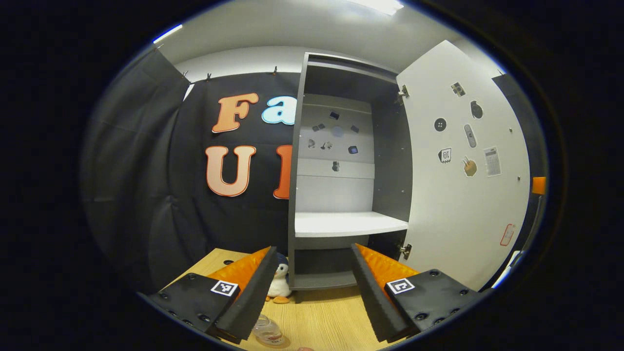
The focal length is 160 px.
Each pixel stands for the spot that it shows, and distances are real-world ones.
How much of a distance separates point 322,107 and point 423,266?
2.657ft

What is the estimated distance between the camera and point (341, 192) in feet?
2.122

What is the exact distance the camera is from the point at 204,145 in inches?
29.19

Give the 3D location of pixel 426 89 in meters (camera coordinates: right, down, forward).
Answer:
(0.339, -0.291, 0.287)

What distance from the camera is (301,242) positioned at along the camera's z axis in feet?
1.997

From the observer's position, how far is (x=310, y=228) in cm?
36.9

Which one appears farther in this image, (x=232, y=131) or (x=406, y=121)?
(x=232, y=131)

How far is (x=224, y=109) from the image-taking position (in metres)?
0.767

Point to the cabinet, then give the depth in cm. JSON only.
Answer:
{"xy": [341, 195], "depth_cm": 64.7}

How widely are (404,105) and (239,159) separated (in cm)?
80.2

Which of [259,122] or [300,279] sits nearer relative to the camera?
[300,279]

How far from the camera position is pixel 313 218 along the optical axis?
1.670 ft

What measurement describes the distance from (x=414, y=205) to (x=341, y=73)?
0.565 metres

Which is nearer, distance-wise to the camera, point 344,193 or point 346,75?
point 346,75

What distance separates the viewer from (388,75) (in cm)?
42.2

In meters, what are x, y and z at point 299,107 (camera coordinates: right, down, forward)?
(-0.030, -0.194, 0.341)

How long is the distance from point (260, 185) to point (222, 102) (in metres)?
0.675

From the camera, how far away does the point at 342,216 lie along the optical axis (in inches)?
21.50

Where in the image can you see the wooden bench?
(331,317)
